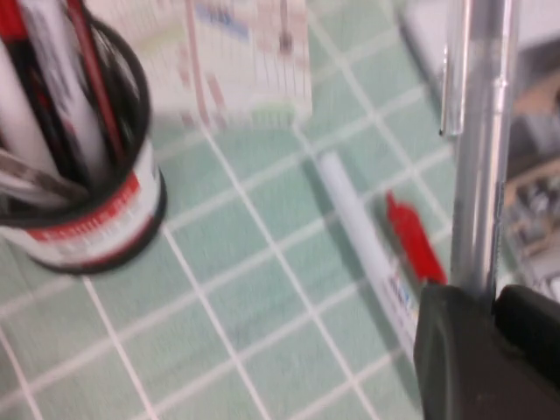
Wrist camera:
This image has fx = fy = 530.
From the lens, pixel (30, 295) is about 28.3 centimeters away.
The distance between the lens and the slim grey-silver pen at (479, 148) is 10.4 centimeters.
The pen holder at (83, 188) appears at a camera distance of 23.1 centimeters.
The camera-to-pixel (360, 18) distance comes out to 36.1 centimeters.
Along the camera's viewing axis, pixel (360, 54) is 35.2 centimeters out.
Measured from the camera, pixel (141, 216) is 25.6 centimeters away.
